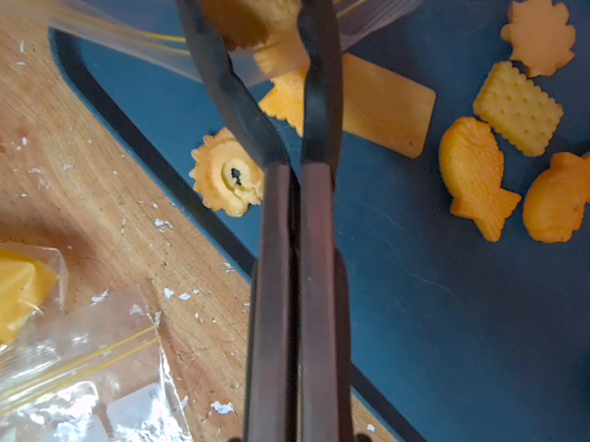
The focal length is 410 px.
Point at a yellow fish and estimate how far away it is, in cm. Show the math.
Position in the image: (469, 151)
Opposite edges: (452, 124), (499, 237)
Apparent span = sqrt((499 - 452)^2 + (237 - 124)^2) = 122 px
Real span: about 6.4 cm
Depth = focal length * real span / apparent span = 410 * 6.4 / 122 = 21.5 cm
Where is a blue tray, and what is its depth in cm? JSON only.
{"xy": [490, 331], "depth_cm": 23.8}
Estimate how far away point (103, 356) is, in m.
0.201
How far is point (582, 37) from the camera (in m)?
0.251
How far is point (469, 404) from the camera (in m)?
0.236
